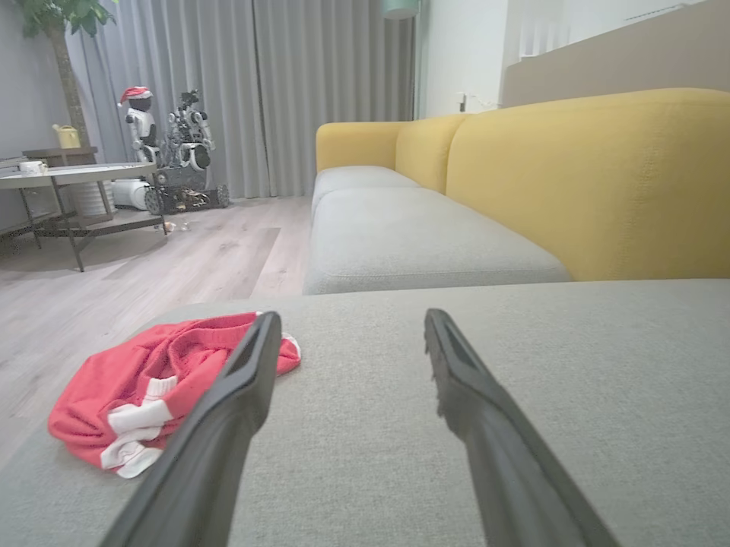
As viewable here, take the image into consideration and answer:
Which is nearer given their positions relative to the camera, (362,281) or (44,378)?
(362,281)

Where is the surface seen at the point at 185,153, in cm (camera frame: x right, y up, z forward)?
(-154.8, 104.4, 318.2)

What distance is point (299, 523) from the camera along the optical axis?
0.737ft

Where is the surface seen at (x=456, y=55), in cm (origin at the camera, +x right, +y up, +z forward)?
(58.3, 139.3, 243.7)

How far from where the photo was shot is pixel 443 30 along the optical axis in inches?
105.10

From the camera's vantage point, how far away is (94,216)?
2.821m

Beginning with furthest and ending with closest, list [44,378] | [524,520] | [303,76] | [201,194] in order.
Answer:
[303,76] > [201,194] > [44,378] > [524,520]

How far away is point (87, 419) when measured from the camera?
273 millimetres

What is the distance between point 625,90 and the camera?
3.646 feet

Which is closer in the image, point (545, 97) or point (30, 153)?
point (545, 97)

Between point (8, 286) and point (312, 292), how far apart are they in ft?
5.483

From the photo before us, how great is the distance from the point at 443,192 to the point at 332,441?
1.667m

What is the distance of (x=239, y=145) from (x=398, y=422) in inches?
148.71

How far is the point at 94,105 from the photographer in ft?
10.935

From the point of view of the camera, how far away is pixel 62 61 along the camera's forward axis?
2613 millimetres

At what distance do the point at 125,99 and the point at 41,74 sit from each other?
0.598 m

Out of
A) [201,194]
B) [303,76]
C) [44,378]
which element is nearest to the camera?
[44,378]

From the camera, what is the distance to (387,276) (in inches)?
29.33

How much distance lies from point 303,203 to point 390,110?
1265 mm

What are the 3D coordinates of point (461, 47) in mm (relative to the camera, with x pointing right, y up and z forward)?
(590, 1384, 2331)

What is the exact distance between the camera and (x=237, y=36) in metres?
3.305

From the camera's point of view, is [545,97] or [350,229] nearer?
[350,229]

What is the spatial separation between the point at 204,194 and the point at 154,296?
1954 mm
